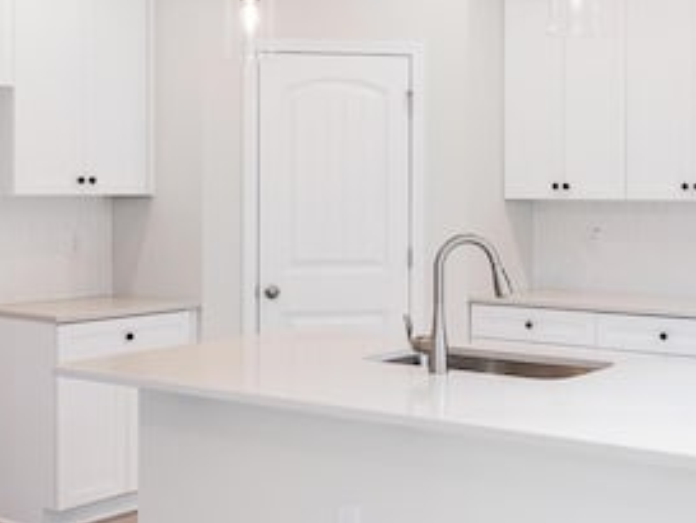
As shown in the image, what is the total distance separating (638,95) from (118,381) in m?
2.79

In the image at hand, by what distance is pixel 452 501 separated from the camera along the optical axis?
290cm

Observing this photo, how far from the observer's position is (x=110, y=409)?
489 centimetres

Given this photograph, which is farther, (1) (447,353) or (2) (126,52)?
(2) (126,52)

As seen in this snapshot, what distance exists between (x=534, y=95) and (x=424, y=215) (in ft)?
2.61

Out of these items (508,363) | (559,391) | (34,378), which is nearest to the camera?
(559,391)

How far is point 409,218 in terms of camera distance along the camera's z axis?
511 centimetres

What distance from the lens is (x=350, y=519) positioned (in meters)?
3.12

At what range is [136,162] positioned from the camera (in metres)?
5.23

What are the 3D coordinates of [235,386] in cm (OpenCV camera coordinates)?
(-27, 31, 296)

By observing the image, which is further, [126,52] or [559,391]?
[126,52]

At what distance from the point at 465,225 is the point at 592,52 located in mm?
982

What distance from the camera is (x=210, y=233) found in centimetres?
509

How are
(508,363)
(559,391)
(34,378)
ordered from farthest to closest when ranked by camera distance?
(34,378), (508,363), (559,391)

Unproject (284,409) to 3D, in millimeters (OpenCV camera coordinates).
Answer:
(-153, 368, 2956)

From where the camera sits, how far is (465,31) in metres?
5.13

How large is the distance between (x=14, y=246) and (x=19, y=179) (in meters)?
0.44

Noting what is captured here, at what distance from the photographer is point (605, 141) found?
5.06 metres

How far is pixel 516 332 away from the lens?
16.7ft

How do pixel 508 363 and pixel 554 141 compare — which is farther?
pixel 554 141

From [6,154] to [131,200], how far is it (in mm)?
697

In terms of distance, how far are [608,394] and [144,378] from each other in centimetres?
120

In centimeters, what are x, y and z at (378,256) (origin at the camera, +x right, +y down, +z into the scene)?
(14, -2, 512)
